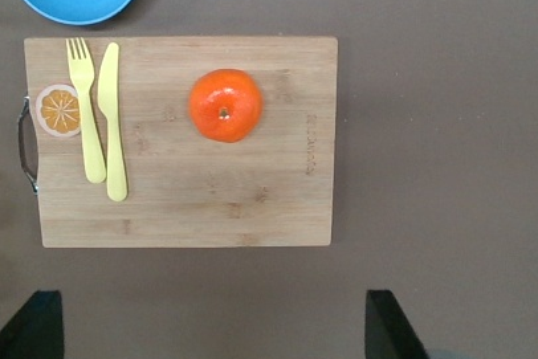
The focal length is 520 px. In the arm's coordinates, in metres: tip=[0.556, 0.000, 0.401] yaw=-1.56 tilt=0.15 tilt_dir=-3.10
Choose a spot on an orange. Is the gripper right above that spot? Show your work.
Orange: at (224, 102)
Where the gripper would land: (235, 91)
Offset right in the image ≈ -0.011 m
Offset up in the image ≈ -0.010 m
Image right, in the arm's axes = (cos(yaw), sin(yaw)) = (cos(-1.56), sin(-1.56)) = (0.011, -1.000)
Image up, in the arm's axes = (-sin(yaw), cos(yaw)) = (1.000, 0.011)
Move = offset right × image right + offset up × image up = -0.011 × (0.011, -1.000) + (-0.010) × (1.000, 0.011) = (-0.010, 0.011) m
Goal = tip + move = (0.556, 0.000) + (-0.010, 0.011) = (0.546, 0.011) m
Distance to move = √((-0.010)² + 0.011²) = 0.015 m
Lined up (within 0.02 m)? 0.015 < 0.02, so yes
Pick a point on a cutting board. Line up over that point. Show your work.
Cutting board: at (253, 191)
Where the gripper would land: (235, 91)
Offset right in the image ≈ 0.016 m
Offset up in the image ≈ -0.123 m
Image right, in the arm's axes = (cos(yaw), sin(yaw)) = (cos(-1.56), sin(-1.56)) = (0.011, -1.000)
Image up, in the arm's axes = (-sin(yaw), cos(yaw)) = (1.000, 0.011)
Move = offset right × image right + offset up × image up = 0.016 × (0.011, -1.000) + (-0.123) × (1.000, 0.011) = (-0.123, -0.017) m
Goal = tip + move = (0.556, 0.000) + (-0.123, -0.017) = (0.433, -0.017) m
Distance to move = √((-0.123)² + (-0.017)²) = 0.124 m
Already lined up (within 0.02 m)? 0.124 ≥ 0.02, so no
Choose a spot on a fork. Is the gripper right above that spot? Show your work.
Fork: at (80, 61)
Where the gripper would land: (235, 91)
Offset right in the image ≈ -0.162 m
Offset up in the image ≈ 0.026 m
Image right, in the arm's axes = (cos(yaw), sin(yaw)) = (cos(-1.56), sin(-1.56)) = (0.011, -1.000)
Image up, in the arm's axes = (-sin(yaw), cos(yaw)) = (1.000, 0.011)
Move = offset right × image right + offset up × image up = -0.162 × (0.011, -1.000) + 0.026 × (1.000, 0.011) = (0.024, 0.162) m
Goal = tip + move = (0.556, 0.000) + (0.024, 0.162) = (0.580, 0.162) m
Distance to move = √(0.024² + 0.162²) = 0.164 m
Lined up (within 0.02 m)? 0.164 ≥ 0.02, so no
